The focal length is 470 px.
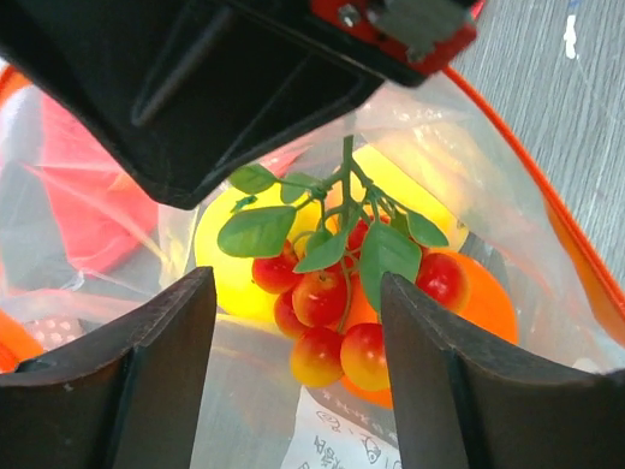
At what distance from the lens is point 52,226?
44.9 cm

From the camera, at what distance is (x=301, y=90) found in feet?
0.279

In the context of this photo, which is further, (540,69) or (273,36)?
(540,69)

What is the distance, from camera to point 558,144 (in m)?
0.295

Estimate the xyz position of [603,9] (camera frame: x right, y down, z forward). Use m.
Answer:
(0.191, -0.147, 0.306)

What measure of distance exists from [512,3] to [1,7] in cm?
35.0

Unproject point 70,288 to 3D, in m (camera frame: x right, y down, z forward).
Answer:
(-0.219, 0.048, 0.422)

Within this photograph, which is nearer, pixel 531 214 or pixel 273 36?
pixel 273 36

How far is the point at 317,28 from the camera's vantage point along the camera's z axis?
5.2cm

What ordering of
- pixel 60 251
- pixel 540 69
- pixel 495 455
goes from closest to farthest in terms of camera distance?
1. pixel 495 455
2. pixel 540 69
3. pixel 60 251

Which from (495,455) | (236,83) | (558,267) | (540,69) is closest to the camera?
(495,455)

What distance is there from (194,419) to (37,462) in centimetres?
6.9

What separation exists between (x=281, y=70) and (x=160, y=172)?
0.041 meters

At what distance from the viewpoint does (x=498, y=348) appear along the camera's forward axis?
0.086 m

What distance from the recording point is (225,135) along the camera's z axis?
0.099m

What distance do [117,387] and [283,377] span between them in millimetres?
265

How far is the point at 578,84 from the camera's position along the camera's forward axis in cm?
30.0

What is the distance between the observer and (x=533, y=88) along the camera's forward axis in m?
0.310

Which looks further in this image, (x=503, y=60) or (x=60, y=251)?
(x=60, y=251)

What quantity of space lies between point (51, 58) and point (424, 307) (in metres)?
0.090

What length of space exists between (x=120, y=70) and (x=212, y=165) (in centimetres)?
3.0

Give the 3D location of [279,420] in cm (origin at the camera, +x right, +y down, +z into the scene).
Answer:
(-2.2, 12.5, 31.8)

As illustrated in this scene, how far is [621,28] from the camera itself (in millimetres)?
298
